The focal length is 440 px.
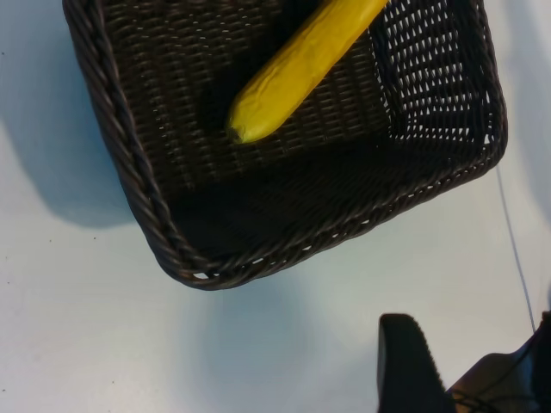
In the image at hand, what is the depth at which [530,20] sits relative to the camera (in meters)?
0.596

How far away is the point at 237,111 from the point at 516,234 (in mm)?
434

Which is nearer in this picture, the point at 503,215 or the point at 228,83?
the point at 228,83

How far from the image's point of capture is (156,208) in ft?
0.667

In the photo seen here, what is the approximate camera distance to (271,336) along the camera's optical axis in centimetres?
36.4

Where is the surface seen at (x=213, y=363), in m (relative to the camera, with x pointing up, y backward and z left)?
(-0.125, -0.334, 0.051)

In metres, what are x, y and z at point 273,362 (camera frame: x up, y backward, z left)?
(-0.136, -0.364, 0.006)

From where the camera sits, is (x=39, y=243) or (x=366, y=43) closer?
(x=39, y=243)

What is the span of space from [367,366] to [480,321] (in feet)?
0.590

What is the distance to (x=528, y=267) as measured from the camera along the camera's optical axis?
57.8 cm

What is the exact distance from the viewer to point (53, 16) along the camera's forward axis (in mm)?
279

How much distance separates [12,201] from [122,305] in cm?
9.4

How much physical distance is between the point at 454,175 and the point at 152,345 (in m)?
0.242

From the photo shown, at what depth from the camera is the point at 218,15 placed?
0.326 m

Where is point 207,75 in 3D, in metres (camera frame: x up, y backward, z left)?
(0.088, -0.323, 0.053)

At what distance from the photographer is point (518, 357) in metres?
0.559

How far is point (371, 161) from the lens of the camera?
364mm

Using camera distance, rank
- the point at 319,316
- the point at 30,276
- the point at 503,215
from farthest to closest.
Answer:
the point at 503,215 > the point at 319,316 > the point at 30,276

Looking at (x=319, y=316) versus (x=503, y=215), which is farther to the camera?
(x=503, y=215)

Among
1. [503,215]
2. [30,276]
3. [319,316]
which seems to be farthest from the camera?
[503,215]

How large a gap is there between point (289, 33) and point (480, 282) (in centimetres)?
36.3

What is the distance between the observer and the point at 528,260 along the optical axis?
1.896 feet

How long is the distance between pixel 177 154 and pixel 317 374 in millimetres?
226
